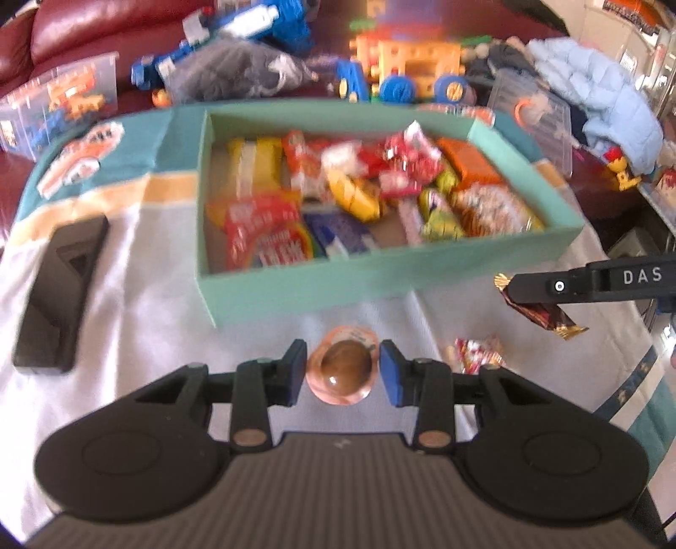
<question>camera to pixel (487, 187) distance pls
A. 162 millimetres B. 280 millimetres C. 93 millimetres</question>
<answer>B. 280 millimetres</answer>
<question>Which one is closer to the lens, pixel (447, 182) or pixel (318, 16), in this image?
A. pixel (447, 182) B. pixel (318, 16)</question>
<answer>A. pixel (447, 182)</answer>
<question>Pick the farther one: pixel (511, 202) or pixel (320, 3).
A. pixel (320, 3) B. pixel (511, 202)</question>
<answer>A. pixel (320, 3)</answer>
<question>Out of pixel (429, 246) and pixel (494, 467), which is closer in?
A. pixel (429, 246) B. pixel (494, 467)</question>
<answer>B. pixel (494, 467)</answer>
